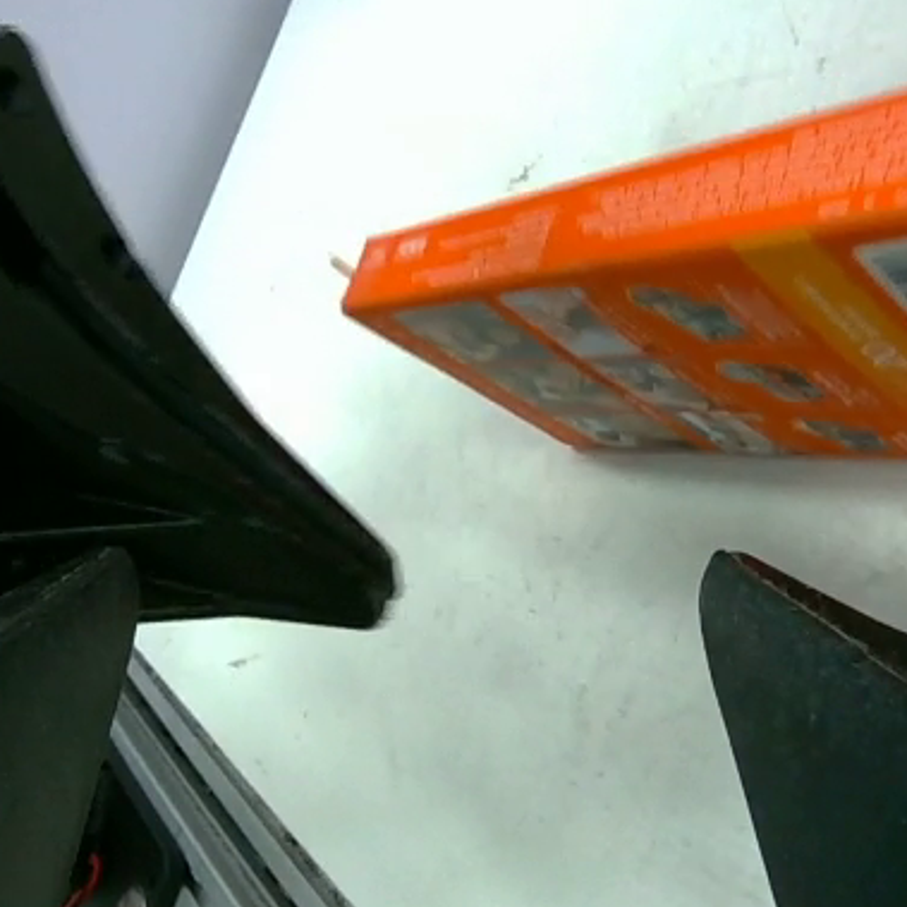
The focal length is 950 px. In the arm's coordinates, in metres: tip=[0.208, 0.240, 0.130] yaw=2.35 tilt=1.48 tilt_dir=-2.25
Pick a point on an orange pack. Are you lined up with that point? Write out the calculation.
Orange pack: pixel (898, 274)
Spot straight below the gripper: (840, 702)
Offset right in the image ≈ 0.068 m
Offset up in the image ≈ 0.039 m
Image right, in the arm's axes = (cos(yaw), sin(yaw)) = (cos(2.35), sin(2.35)) = (-0.703, 0.711)
Image up, in the arm's axes = (-sin(yaw), cos(yaw)) = (-0.711, -0.703)
Move = offset right · image right + offset up · image up = 0.068 · (-0.703, 0.711) + 0.039 · (-0.711, -0.703) = (-0.076, 0.021) m
Target = tip + move = (0.208, 0.240) + (-0.076, 0.021) = (0.132, 0.261) m
Distance to move = √((-0.076)² + 0.021²) = 0.079 m
Lined up (within 0.02 m)? 0.079 ≥ 0.02, so no
